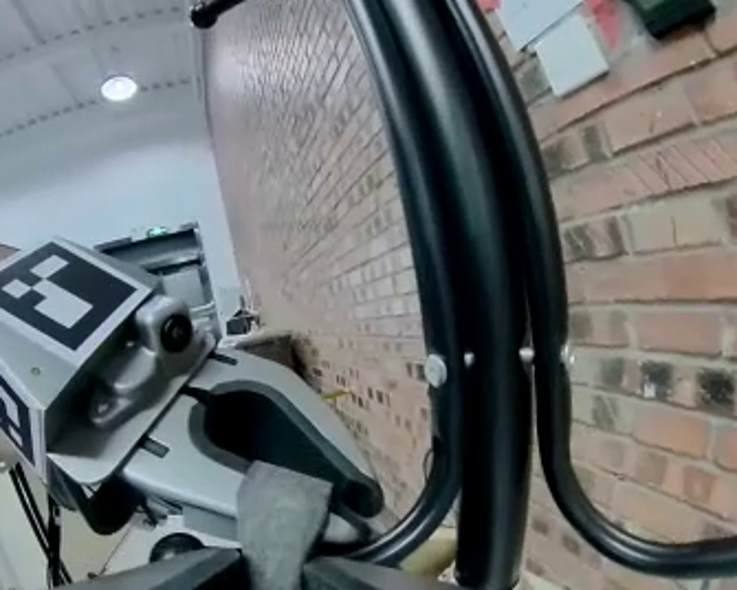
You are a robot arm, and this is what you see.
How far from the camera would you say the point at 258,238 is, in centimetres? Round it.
258 centimetres
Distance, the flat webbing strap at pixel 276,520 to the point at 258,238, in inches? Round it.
105 inches
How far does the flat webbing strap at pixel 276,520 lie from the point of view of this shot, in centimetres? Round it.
9 centimetres
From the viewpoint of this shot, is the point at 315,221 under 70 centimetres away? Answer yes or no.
no
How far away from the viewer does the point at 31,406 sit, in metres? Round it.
0.07 metres
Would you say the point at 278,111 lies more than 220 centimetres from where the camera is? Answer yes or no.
no
